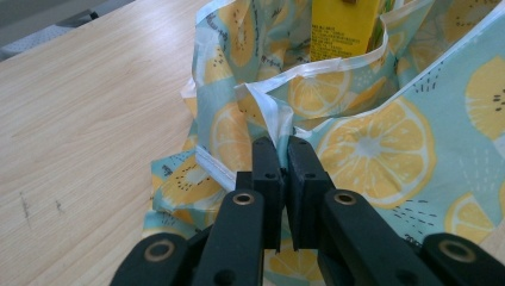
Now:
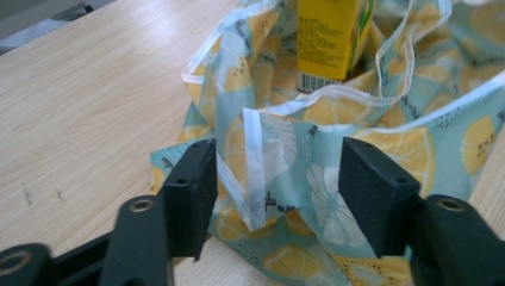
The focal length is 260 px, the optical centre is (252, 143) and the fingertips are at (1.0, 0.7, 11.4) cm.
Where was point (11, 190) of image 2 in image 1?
[8, 200]
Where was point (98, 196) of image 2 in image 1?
[99, 208]
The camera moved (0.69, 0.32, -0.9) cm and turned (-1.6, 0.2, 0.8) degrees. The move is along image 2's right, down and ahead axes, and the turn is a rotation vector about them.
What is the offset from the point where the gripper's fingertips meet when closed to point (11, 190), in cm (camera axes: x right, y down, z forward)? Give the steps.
Match in image 1: (8, 200)
Lens distortion: small
Without the rotation = (8, 200) rotated by (1.6, -0.2, -0.8) degrees = (9, 196)
Disparity in y = 196 - 190 = 6 px, too small to triangulate
Estimated depth: about 21.5 cm
Right of the camera: about -20.2 cm
Down from the camera: about 3.9 cm
From the fingertips = (right, down, depth) - fingertips = (-20.2, 3.9, 21.5) - (1.0, 0.7, 11.4) = (-21.2, 3.2, 10.1) cm
Between the fingers? no
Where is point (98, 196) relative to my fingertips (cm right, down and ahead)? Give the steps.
Match in image 1: (99, 208)
Lens distortion: small
Without the rotation = (99, 208) rotated by (1.6, -0.2, -0.8) degrees = (100, 203)
Disparity in y = 203 - 196 = 7 px, too small to triangulate
Estimated depth: about 20.0 cm
Right of the camera: about -12.0 cm
Down from the camera: about 4.1 cm
From the fingertips = (right, down, depth) - fingertips = (-12.0, 4.1, 20.0) - (1.0, 0.7, 11.4) = (-13.0, 3.4, 8.6) cm
Between the fingers? no
